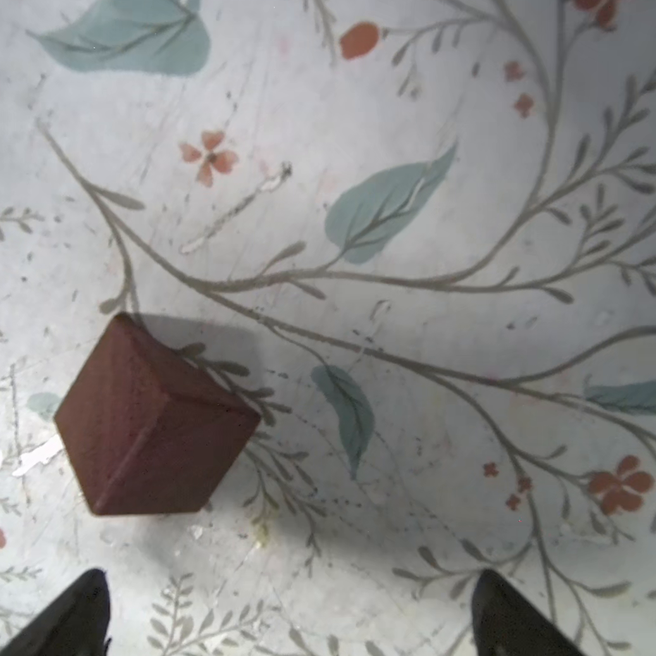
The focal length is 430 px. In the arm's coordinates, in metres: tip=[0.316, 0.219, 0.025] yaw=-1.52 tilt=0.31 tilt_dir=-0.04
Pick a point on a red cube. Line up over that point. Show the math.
Red cube: at (156, 432)
Going straight down, the gripper lands at: (286, 552)
Offset right in the image ≈ -0.025 m
Offset up in the image ≈ 0.037 m
Image right, in the arm's axes = (cos(yaw), sin(yaw)) = (cos(-1.52), sin(-1.52)) = (0.051, -0.999)
Image up, in the arm's axes = (-sin(yaw), cos(yaw)) = (0.999, 0.051)
Move = offset right · image right + offset up · image up = -0.025 · (0.051, -0.999) + 0.037 · (0.999, 0.051) = (0.036, 0.027) m
Target = tip + move = (0.316, 0.219) + (0.036, 0.027) = (0.352, 0.246) m
Length of the move = √(0.036² + 0.027²) = 0.045 m
Lined up before moving (within 0.02 m)? 0.045 ≥ 0.02, so no
